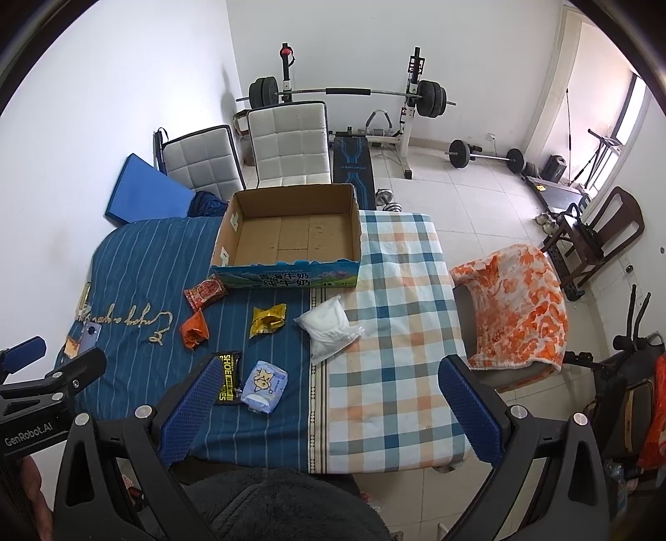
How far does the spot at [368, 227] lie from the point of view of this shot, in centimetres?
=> That's 68.7cm.
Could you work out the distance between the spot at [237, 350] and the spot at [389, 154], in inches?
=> That's roughly 83.7in.
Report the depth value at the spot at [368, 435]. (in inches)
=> I'd say 17.2in.
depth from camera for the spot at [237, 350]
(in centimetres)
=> 52.1cm or so.
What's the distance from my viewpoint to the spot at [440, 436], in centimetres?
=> It's about 42.4cm away.
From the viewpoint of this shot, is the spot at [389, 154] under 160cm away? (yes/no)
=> No.
